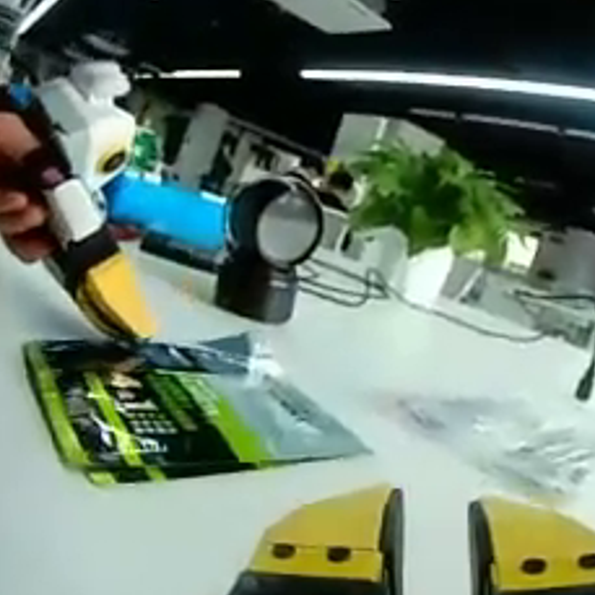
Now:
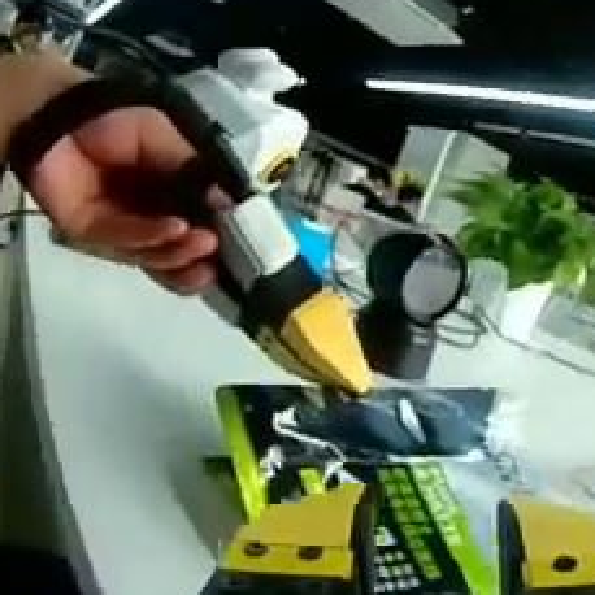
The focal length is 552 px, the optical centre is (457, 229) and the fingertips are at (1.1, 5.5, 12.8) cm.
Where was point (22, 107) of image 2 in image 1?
out of view
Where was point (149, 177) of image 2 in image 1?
[4, 163]
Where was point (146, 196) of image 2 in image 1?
[2, 177]
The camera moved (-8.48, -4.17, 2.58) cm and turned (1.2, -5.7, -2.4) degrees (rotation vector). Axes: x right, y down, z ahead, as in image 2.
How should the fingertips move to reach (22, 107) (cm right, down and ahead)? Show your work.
Same point in image 1: out of view, so can't triangulate
Depth ≈ 20.6 cm
Right of the camera ≈ -21.7 cm
Down from the camera ≈ -6.1 cm
From the fingertips = (right, down, depth) − fingertips = (-21.7, -6.1, 20.6) − (1.1, 5.5, 12.8) = (-22.8, -11.6, 7.8) cm
Between the fingers? no
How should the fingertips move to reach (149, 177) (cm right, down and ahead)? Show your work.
Same point in image 1: (4, 163)
Lens distortion: too large to triangulate
Depth ≈ 23.4 cm
Right of the camera ≈ -14.7 cm
Down from the camera ≈ -2.5 cm
From the fingertips = (right, down, depth) − fingertips = (-14.7, -2.5, 23.4) − (1.1, 5.5, 12.8) = (-15.8, -8.0, 10.6) cm
Between the fingers? no
